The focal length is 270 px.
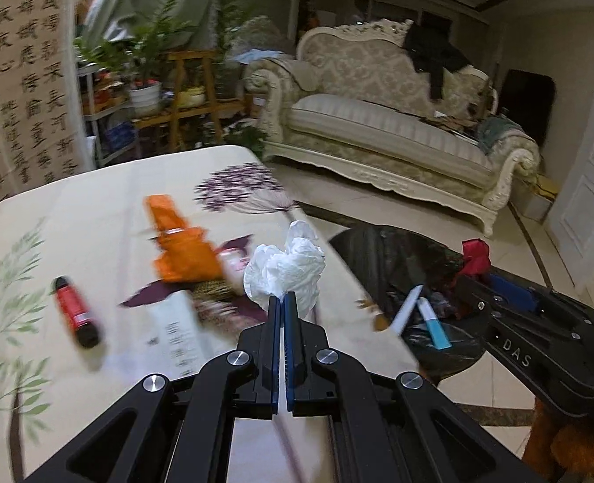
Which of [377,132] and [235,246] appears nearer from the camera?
[235,246]

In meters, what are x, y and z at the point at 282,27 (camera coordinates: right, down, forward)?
(-0.177, -3.474, 3.369)

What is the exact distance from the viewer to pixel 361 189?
1.63m

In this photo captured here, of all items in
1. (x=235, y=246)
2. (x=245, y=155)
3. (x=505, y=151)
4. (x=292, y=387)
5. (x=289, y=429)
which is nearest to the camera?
(x=292, y=387)

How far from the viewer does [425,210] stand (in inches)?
61.04

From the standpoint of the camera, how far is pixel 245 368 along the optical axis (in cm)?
7.3

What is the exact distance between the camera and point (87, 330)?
13.7cm

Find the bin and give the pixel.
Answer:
(388,250)

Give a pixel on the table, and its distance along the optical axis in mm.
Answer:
(80, 215), 247 mm

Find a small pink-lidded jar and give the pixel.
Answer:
[232, 261]

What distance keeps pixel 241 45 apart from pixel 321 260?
3151mm

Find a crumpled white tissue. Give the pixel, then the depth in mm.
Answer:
(285, 265), 124 mm

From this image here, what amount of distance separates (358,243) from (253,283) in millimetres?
311

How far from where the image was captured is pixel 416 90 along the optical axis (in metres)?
1.61

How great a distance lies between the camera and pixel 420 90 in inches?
63.06

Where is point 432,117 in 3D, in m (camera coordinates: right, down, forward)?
(0.937, -0.832, 1.530)

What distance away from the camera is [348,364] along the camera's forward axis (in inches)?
2.98

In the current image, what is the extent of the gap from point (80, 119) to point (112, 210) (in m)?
0.83

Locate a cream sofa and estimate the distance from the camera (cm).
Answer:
[401,118], 136.5 cm

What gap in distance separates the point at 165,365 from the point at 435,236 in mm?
1508

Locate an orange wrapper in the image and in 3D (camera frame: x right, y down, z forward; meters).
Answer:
(181, 246), at (-0.079, 0.003, 0.174)

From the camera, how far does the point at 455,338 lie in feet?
0.99

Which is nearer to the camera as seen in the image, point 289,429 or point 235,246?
point 289,429
